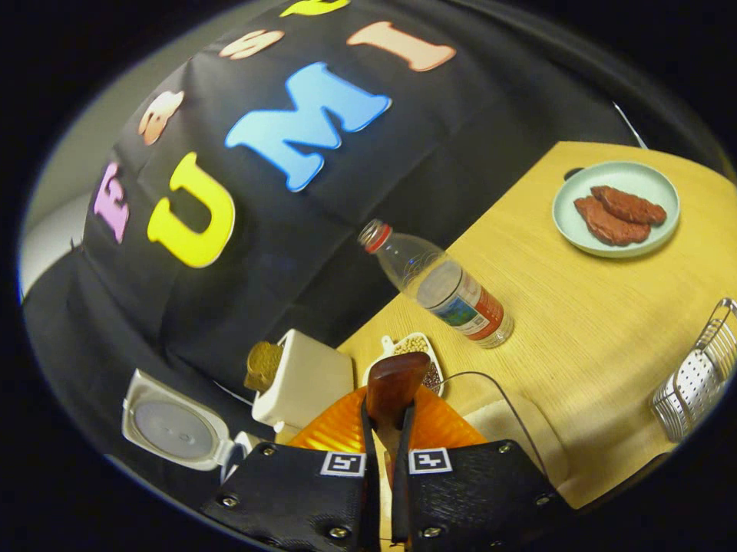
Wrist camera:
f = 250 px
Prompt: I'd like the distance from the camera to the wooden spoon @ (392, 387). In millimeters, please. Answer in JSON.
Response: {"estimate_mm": 91}

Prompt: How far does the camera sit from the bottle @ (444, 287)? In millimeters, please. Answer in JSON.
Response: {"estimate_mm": 229}

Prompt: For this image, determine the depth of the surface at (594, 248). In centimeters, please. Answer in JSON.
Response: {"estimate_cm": 19.2}

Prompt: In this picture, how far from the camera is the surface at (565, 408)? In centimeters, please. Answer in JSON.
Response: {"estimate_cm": 14.3}

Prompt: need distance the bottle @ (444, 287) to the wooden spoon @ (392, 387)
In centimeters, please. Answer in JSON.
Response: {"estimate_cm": 15.6}

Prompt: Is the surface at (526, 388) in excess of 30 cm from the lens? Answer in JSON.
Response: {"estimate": false}

